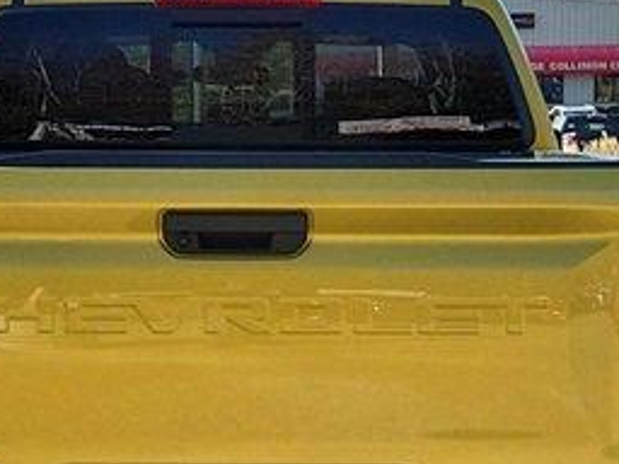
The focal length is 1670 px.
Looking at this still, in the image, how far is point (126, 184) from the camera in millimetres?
3556

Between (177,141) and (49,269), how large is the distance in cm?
167

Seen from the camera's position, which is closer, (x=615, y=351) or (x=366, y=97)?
(x=615, y=351)

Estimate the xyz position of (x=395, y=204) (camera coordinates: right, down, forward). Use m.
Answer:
(0.18, -0.06, 3.57)

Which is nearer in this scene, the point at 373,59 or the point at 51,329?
the point at 51,329

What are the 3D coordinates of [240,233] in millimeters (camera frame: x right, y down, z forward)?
(-147, 3, 3569)

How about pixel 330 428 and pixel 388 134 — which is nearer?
pixel 330 428

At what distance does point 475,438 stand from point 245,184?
73 cm

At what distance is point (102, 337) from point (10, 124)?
5.87ft

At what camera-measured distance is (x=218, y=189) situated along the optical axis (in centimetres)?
356

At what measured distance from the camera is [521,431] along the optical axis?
3589 millimetres

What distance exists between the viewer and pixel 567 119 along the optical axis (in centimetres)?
4997

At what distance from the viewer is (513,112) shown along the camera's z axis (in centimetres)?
536

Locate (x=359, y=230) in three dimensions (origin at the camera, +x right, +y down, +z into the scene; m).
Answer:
(0.11, 0.00, 3.57)

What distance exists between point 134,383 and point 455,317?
699 millimetres

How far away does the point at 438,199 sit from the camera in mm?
3569

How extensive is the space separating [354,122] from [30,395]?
196cm

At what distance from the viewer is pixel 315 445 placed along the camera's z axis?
11.7ft

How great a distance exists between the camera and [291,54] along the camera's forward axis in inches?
205

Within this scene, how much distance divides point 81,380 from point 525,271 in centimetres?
97

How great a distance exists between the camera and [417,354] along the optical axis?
3551mm
